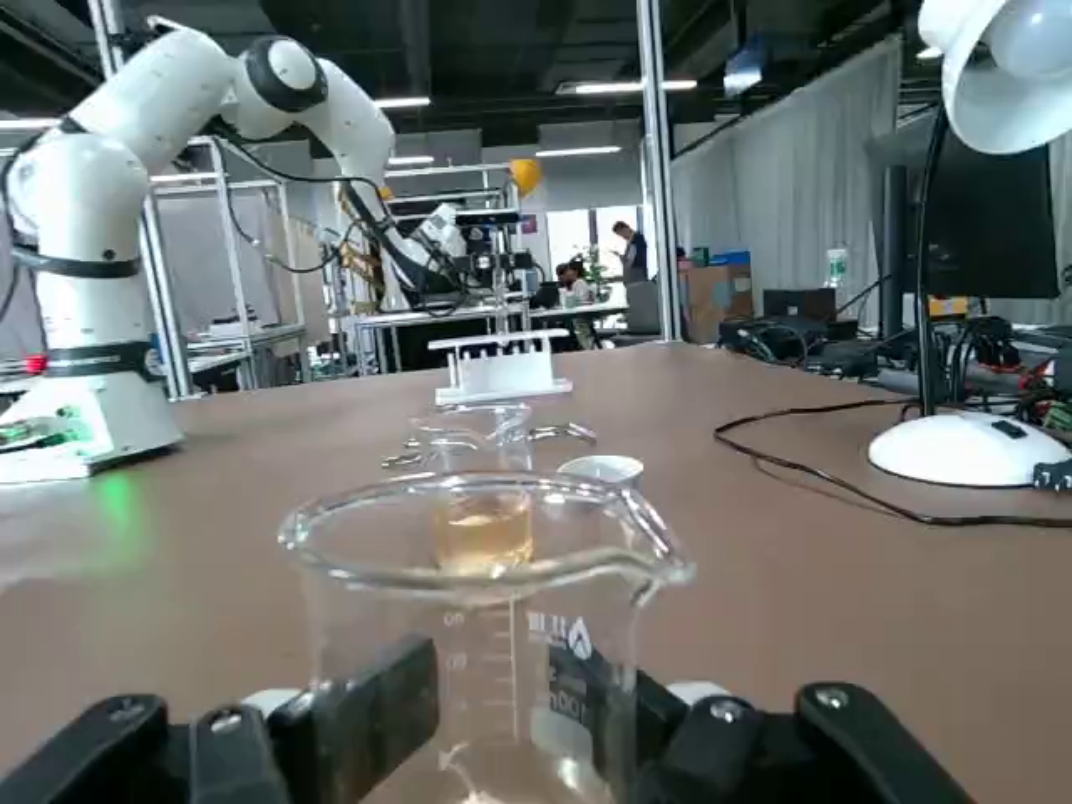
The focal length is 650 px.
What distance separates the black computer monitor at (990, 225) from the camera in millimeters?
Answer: 1003 millimeters
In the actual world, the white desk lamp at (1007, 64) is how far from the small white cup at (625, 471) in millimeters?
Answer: 372 millimeters
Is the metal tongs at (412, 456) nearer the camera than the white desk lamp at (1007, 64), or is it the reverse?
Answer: the white desk lamp
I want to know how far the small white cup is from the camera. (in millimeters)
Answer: 518 millimeters
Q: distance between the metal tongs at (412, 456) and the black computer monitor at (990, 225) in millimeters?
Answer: 952 millimeters
